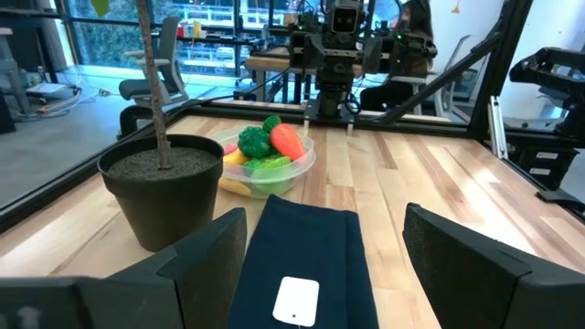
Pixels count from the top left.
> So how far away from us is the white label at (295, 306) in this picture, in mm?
Its depth is about 254 mm.
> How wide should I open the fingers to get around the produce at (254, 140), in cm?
Maybe 4.6 cm.
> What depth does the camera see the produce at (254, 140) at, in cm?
The produce at (254, 140) sits about 44.5 cm away.
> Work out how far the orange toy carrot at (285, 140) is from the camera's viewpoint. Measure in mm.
447 mm from the camera.
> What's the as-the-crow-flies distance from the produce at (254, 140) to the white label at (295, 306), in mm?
My estimate is 257 mm.
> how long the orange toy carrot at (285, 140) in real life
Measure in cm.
My estimate is 6.0 cm.
